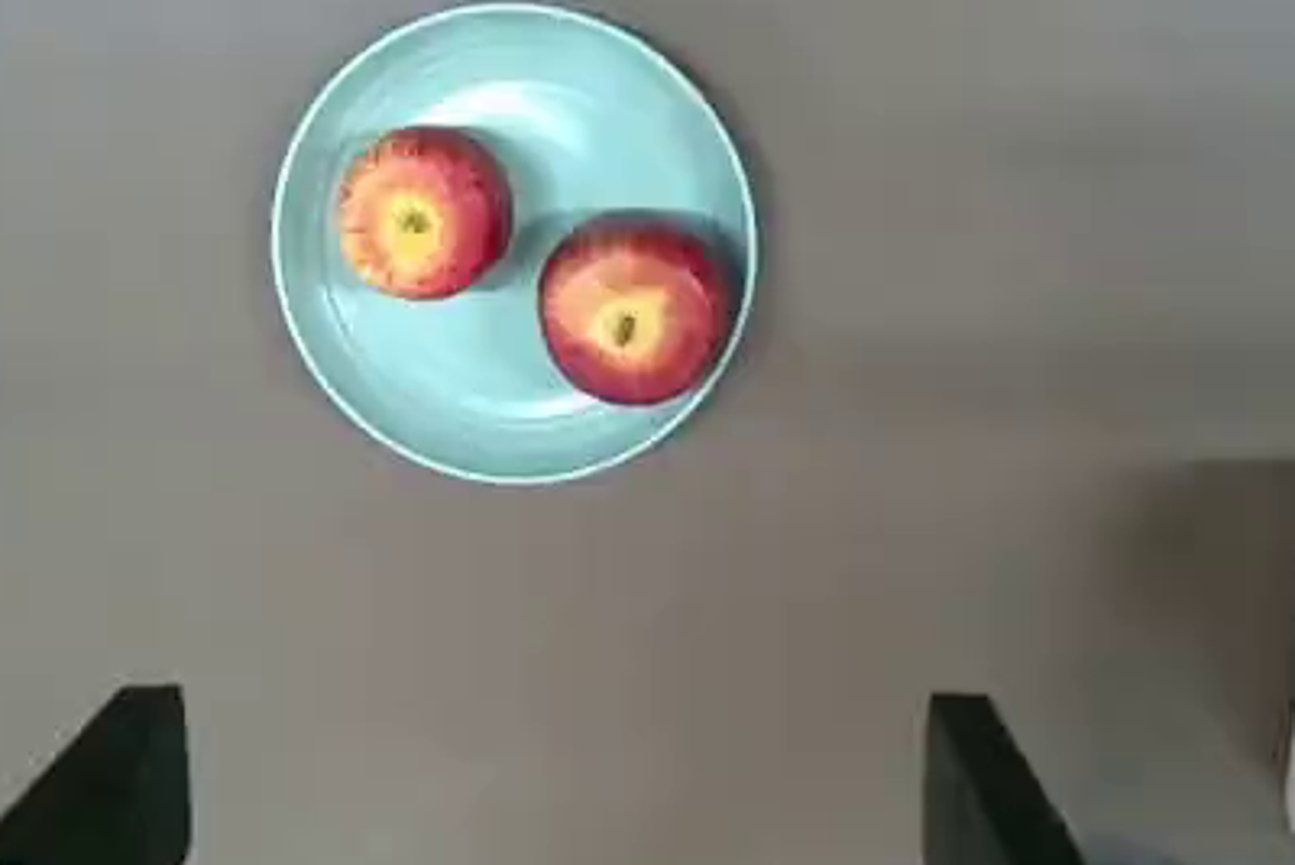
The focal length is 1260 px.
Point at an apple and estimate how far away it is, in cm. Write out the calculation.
Position in the image: (425, 189)
Opposite edges: (424, 127), (424, 299)
Size in the image = 299 − 127 = 172 px
True size ≈ 6.5 cm
Depth = focal length × true size ÷ size in the image = 1260 × 6.5 ÷ 172 = 47.6 cm
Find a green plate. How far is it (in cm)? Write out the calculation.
Position in the image: (594, 124)
Opposite edges: (273, 244), (755, 244)
Size in the image = 755 − 273 = 482 px
True size ≈ 20.1 cm
Depth = focal length × true size ÷ size in the image = 1260 × 20.1 ÷ 482 = 52.5 cm
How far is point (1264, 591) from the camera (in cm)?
55.8
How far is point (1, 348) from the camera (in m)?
0.56
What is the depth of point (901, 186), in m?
0.53
